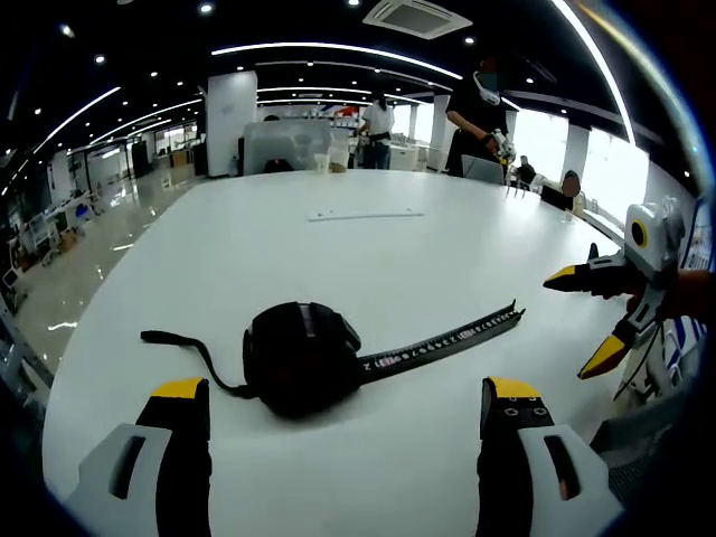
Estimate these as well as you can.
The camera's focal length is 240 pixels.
Operator: What depth would a depth sensor at the camera report for the point at (412, 272)?
A. 157.1 cm B. 17.0 cm C. 74.9 cm D. 35.7 cm
Robot: D
Operator: the camera and the point at (320, 101) more than 200 cm apart?
A. No B. Yes
Robot: B
Operator: So how far away from us is the point at (429, 349) in this picture?
A. 22.4 cm B. 7.2 cm C. 12.7 cm
Robot: A
Operator: Given 30 cm, is the point at (282, 186) nearer the camera than that?
A. No B. Yes
Robot: A
Operator: Find the depth of the point at (195, 104).
A. 711.3 cm B. 348.8 cm C. 1450.5 cm
Robot: B
